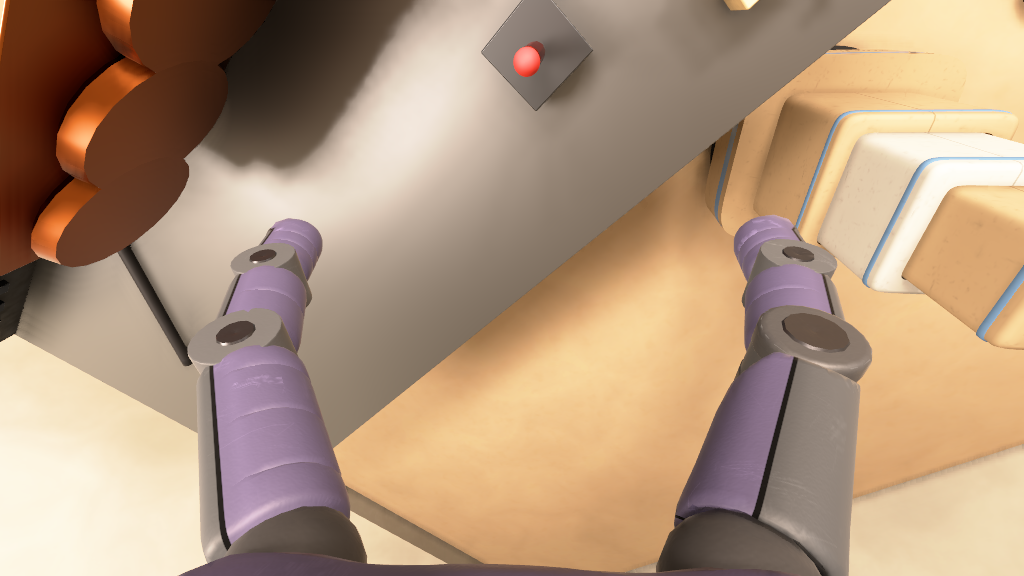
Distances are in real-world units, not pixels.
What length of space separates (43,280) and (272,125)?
28.18 inches

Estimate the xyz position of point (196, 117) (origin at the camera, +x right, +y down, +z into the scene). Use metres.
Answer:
(-0.372, -0.201, 0.493)

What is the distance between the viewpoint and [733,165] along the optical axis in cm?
119.7

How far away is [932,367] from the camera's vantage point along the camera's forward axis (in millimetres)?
1731

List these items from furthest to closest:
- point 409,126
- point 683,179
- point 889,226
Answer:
point 683,179 → point 889,226 → point 409,126

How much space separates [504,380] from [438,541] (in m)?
1.661

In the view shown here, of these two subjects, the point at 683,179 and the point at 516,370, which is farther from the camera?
the point at 516,370

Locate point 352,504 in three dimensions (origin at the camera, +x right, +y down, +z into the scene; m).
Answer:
(-1.015, 1.377, 2.661)

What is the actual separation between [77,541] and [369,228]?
223.6 centimetres

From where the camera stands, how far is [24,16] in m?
0.290

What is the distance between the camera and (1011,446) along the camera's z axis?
1916mm

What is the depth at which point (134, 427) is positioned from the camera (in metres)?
2.129

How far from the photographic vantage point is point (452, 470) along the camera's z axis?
2486 millimetres

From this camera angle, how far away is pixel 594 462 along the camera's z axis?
2.302m

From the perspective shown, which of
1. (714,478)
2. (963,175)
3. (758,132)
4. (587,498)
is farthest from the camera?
(587,498)

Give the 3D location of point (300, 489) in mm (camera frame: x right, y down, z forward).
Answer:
(-30, 29, 60)

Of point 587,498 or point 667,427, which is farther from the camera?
point 587,498

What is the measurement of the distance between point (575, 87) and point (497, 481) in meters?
2.394

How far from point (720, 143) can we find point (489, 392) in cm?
146.7

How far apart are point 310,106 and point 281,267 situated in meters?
0.649

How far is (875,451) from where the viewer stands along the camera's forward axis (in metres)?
2.026

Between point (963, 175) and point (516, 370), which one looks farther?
point (516, 370)

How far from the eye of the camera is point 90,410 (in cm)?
204.9
